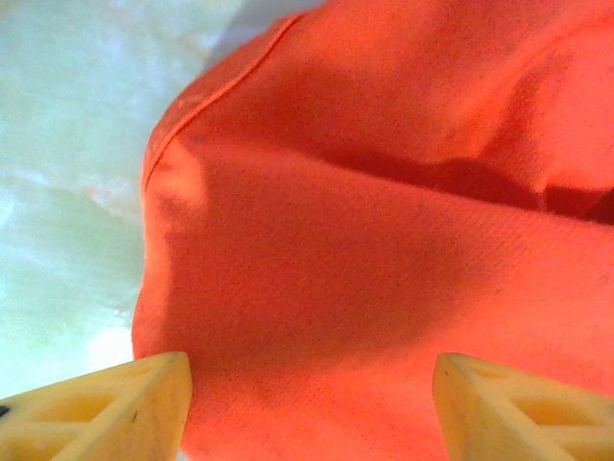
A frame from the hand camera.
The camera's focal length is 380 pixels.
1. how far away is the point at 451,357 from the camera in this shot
85 millimetres.
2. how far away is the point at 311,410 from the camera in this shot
112 millimetres.
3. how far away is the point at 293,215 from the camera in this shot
109 millimetres.
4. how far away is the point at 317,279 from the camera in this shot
111 millimetres.
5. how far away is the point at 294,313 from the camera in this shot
111 millimetres.
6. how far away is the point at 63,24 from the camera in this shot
101 millimetres.
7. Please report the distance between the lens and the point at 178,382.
87 millimetres.
